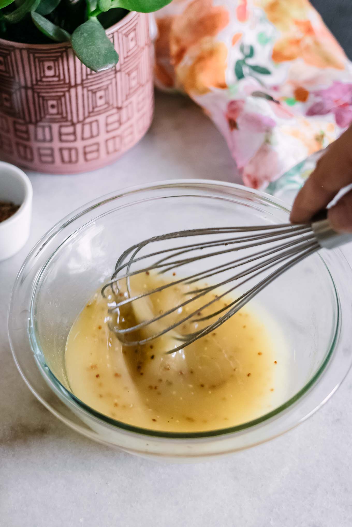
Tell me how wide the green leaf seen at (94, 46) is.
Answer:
Somewhere near 0.024 m.
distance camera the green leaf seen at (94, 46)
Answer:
It's roughly 0.555 m from the lens.
